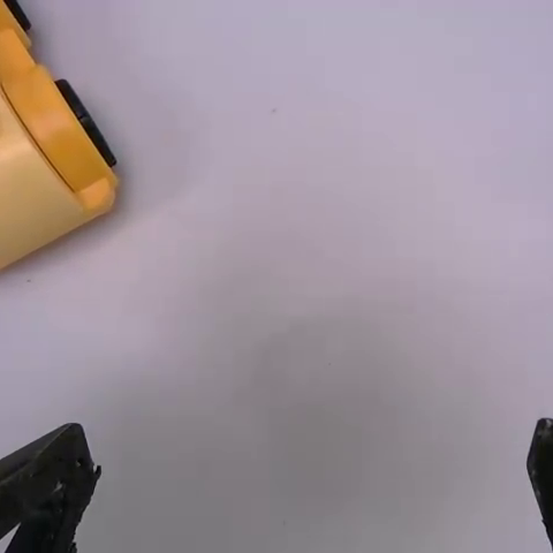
**Question:** What's the straight-line gap from fingertip to the car at column 6, row 161?
A) 10cm
B) 4cm
**Answer:** A

